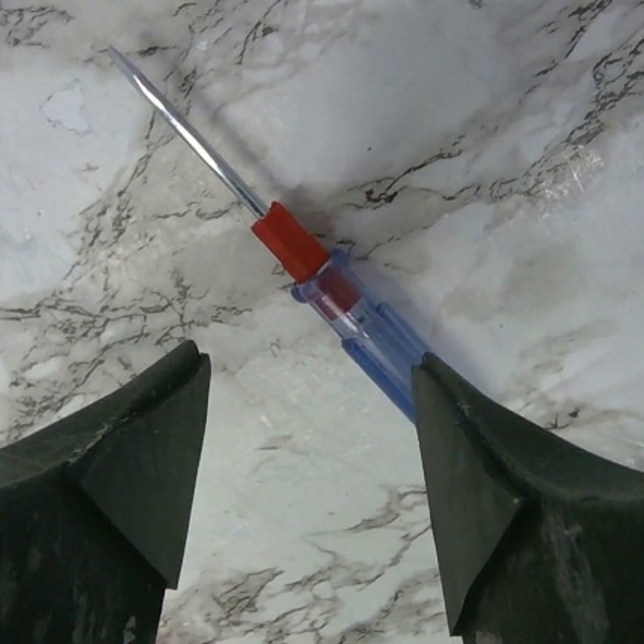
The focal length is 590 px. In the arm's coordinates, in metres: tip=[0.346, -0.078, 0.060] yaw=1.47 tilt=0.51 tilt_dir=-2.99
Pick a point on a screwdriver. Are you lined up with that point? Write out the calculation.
Screwdriver: at (378, 337)
Going straight down, the gripper lands at: (326, 315)
Offset right in the image: about 0.016 m
Offset up in the image: about -0.009 m
Image right, in the arm's axes = (cos(yaw), sin(yaw)) = (cos(1.47), sin(1.47)) = (0.101, 0.995)
Image up, in the arm's axes = (-sin(yaw), cos(yaw)) = (-0.995, 0.101)
Move = offset right * image right + offset up * image up = 0.016 * (0.101, 0.995) + (-0.009) * (-0.995, 0.101) = (0.011, 0.015) m
Goal = tip + move = (0.346, -0.078) + (0.011, 0.015) = (0.357, -0.063) m
Length of the move = sqrt(0.011^2 + 0.015^2) = 0.019 m
Lined up (within 0.02 m)? 0.019 < 0.02, so yes
